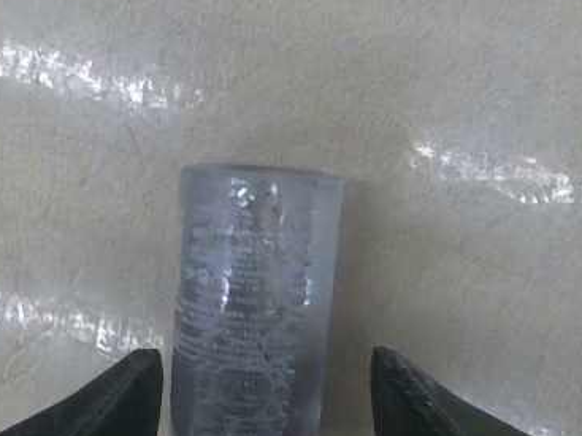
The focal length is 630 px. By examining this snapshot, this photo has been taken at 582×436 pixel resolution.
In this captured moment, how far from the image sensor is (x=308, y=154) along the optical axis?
0.506 feet

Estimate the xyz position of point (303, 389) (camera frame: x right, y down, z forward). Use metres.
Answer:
(0.003, 0.037, 0.131)

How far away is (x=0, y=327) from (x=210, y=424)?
74 mm

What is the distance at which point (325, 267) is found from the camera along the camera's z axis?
132 mm

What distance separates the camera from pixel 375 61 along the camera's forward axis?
151 millimetres

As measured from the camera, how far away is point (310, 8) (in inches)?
5.94

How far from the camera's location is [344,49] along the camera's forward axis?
0.151 m

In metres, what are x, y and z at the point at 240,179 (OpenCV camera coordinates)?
(-0.010, -0.007, 0.122)

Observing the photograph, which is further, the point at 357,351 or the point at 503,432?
the point at 357,351

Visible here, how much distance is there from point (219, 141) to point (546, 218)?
0.265ft

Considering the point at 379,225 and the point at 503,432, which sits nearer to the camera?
the point at 503,432

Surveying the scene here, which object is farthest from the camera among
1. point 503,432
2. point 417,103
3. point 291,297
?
point 417,103

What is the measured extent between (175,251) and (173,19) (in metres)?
0.056

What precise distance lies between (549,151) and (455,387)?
62 millimetres

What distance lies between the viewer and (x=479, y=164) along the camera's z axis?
15.2 centimetres

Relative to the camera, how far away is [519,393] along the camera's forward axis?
0.157 metres

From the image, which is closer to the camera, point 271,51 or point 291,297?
point 291,297

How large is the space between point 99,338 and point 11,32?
0.262 feet

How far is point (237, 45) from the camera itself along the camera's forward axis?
153mm

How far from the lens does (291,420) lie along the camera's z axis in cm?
13.0

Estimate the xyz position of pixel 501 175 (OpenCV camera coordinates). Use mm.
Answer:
(50, -10, 152)

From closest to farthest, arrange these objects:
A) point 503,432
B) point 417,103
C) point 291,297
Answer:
point 503,432, point 291,297, point 417,103

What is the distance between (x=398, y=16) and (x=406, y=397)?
0.087 metres
